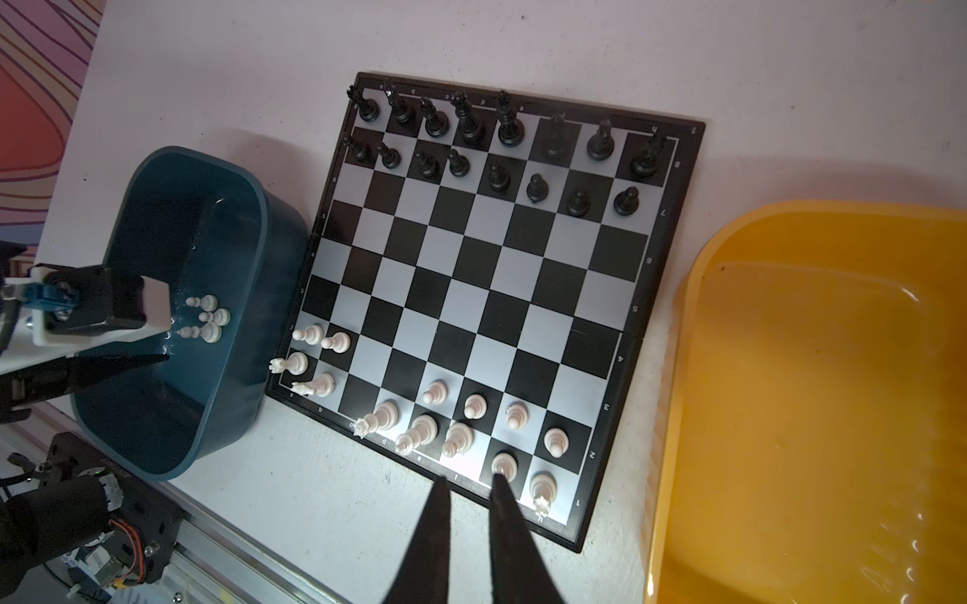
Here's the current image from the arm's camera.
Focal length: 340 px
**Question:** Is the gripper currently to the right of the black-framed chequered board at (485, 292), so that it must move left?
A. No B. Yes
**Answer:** A

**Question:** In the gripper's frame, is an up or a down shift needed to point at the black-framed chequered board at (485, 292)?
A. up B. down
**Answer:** B

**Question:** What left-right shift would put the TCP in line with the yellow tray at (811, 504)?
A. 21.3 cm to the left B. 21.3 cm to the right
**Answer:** B

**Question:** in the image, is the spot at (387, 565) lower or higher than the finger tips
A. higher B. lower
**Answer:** B

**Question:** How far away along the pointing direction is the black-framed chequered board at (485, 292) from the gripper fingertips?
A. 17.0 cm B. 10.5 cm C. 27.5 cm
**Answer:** A

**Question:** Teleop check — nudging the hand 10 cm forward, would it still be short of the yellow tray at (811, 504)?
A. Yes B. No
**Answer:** B

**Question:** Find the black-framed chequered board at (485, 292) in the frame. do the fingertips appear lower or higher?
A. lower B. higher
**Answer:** A

